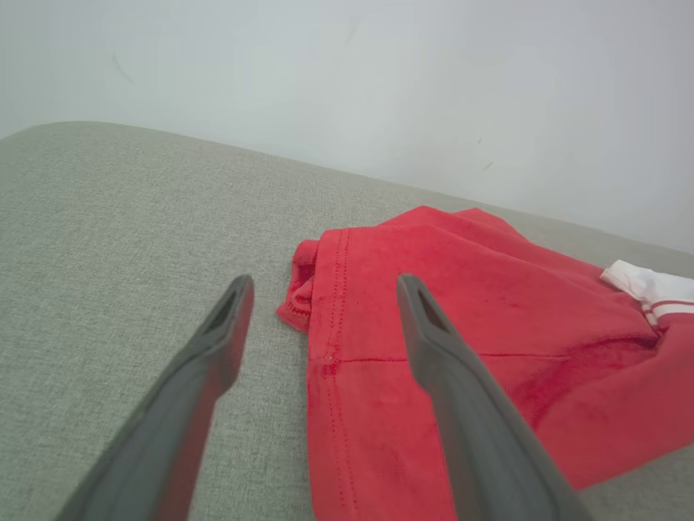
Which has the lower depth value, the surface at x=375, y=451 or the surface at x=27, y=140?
The surface at x=375, y=451.
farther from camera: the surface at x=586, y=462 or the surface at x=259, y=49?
The surface at x=259, y=49.
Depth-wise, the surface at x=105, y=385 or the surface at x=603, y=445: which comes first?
The surface at x=105, y=385.
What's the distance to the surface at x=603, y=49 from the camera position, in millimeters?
496 millimeters.
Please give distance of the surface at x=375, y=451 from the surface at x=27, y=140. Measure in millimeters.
417 millimeters.
